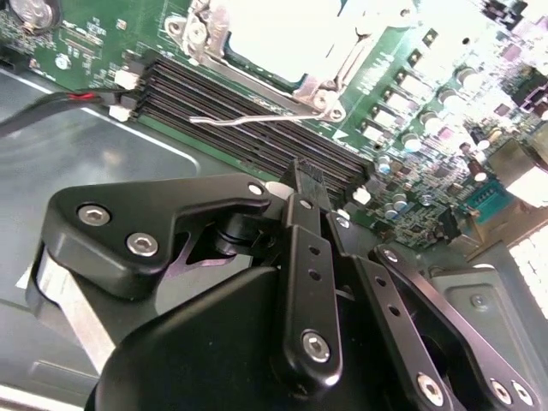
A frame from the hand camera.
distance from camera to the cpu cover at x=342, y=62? 16.2 cm.
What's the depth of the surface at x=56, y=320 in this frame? 7.9 cm.
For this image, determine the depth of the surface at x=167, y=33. 17.0 cm.
